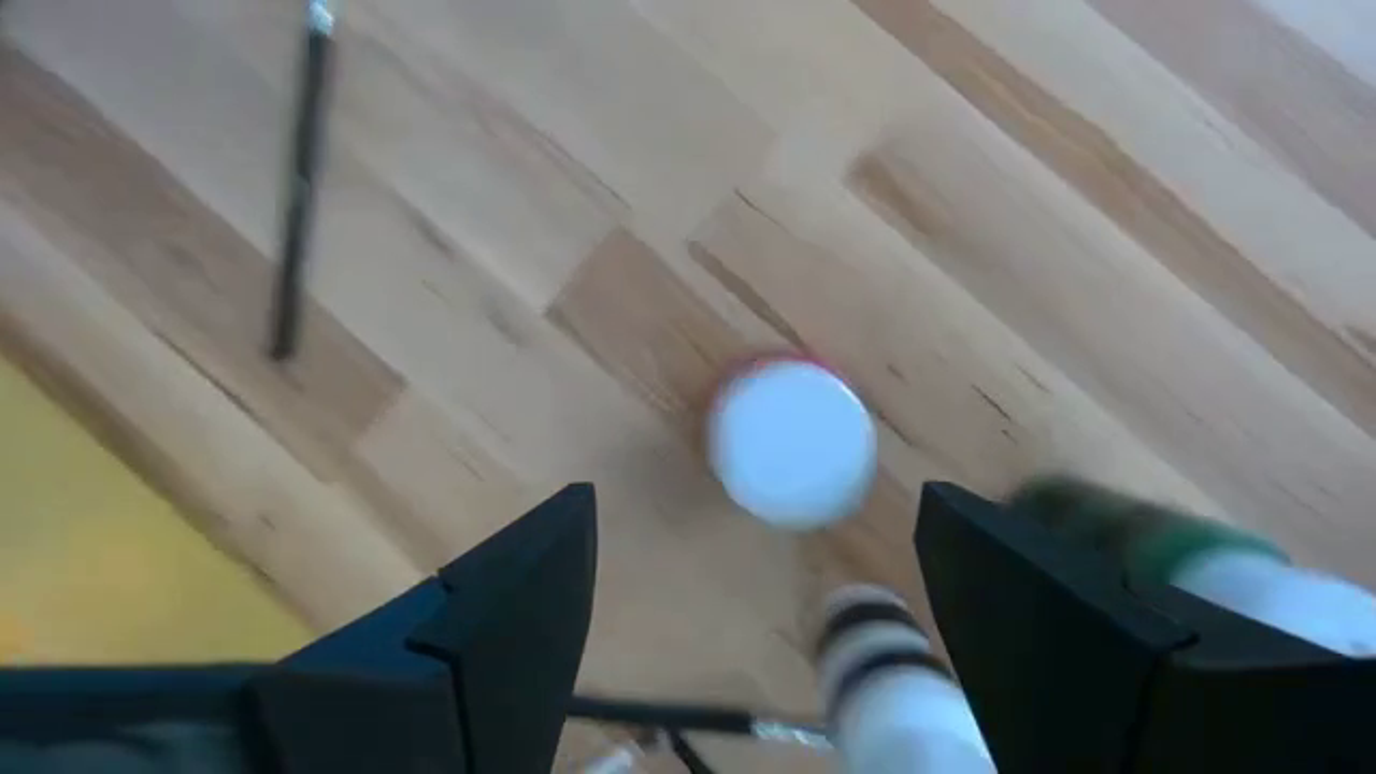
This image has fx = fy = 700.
Planning a pinch grasp on the white-capped bottle near (792, 441): how wide is it in mm? Answer: 29 mm
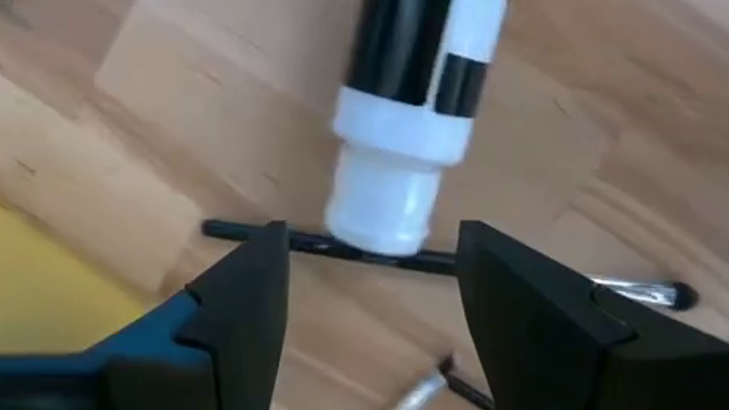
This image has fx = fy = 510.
Planning a pinch grasp on the white cap near (384, 195): how wide is it in mm? Answer: 25 mm
